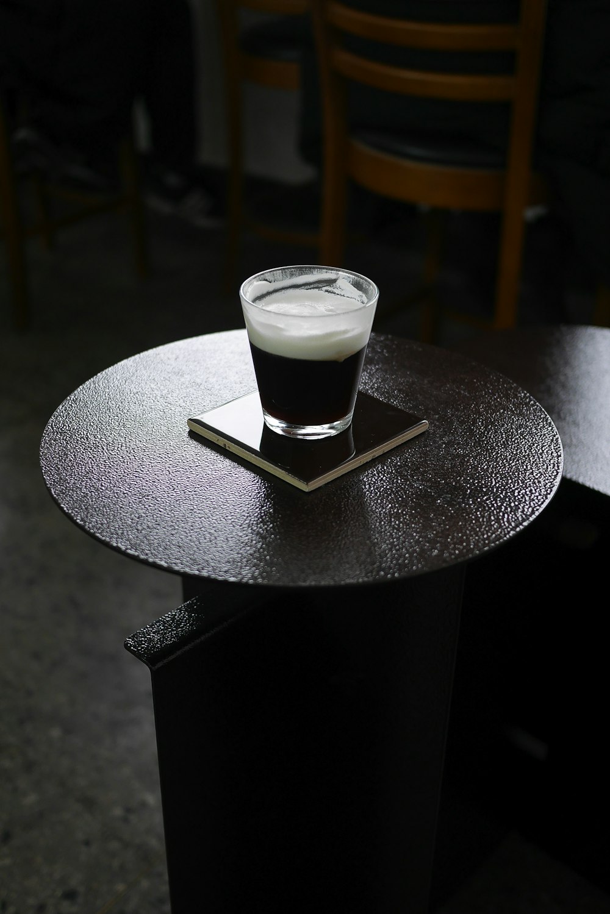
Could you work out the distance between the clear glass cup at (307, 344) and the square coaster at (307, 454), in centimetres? Around 6.5 cm.
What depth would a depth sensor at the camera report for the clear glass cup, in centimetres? The clear glass cup sits about 78.6 cm away.
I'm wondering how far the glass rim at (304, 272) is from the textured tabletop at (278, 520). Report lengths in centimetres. Approximately 19.1 cm.
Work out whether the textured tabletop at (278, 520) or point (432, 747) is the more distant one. Looks like point (432, 747).
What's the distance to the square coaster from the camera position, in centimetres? It's roughly 80.2 cm from the lens.
